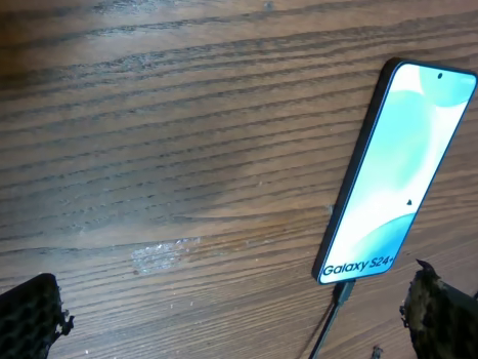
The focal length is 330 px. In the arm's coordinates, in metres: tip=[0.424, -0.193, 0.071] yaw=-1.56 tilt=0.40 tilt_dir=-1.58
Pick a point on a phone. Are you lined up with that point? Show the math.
Phone: pixel (424, 91)
Where the gripper would land: (158, 178)
Gap right in the picture: about 0.153 m
Gap up in the picture: about 0.031 m
Picture right, in the arm's axes = (cos(yaw), sin(yaw)) = (cos(-1.56), sin(-1.56)) = (0.011, -1.000)
Picture up, in the arm's axes = (-sin(yaw), cos(yaw)) = (1.000, 0.011)
Move = gap right * picture right + gap up * picture up = 0.153 * (0.011, -1.000) + 0.031 * (1.000, 0.011) = (0.033, -0.153) m
New position = tip + move = (0.424, -0.193) + (0.033, -0.153) = (0.457, -0.346) m
Distance to move = sqrt(0.033^2 + (-0.153)^2) = 0.157 m
Lined up (within 0.02 m)? 0.157 >= 0.02, so no
